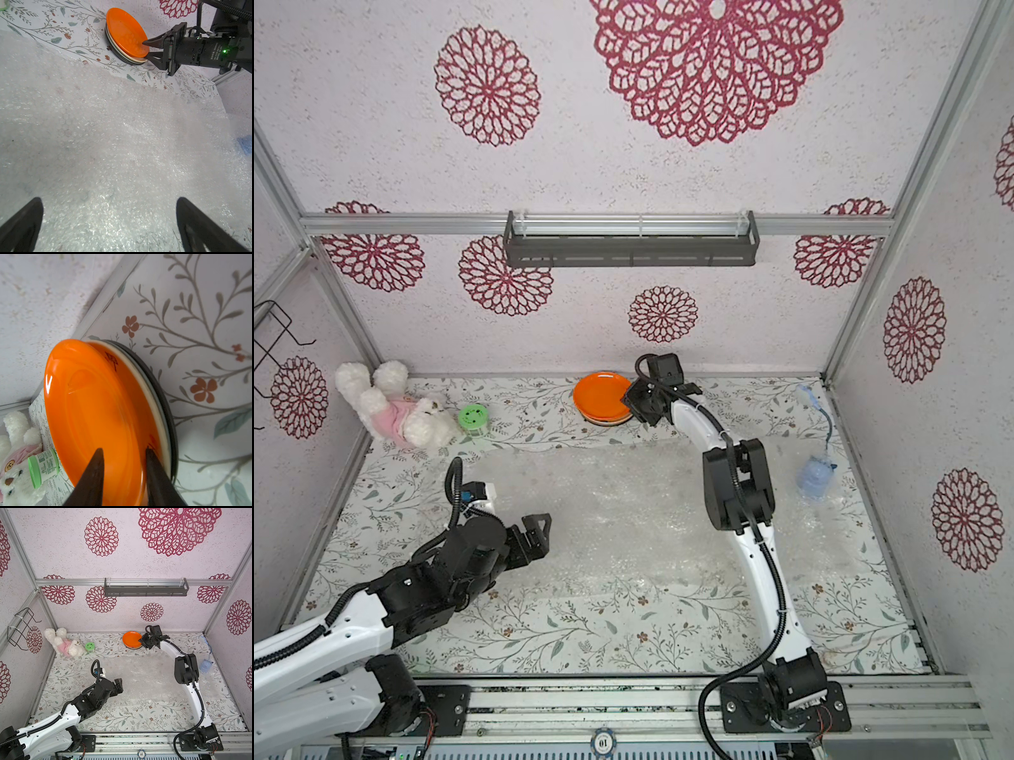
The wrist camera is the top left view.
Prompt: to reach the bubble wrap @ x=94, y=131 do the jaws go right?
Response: no

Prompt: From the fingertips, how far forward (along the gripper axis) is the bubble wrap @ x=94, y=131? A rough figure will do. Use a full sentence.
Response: The forward distance from the fingertips along the approach axis to the bubble wrap @ x=94, y=131 is 168 mm.

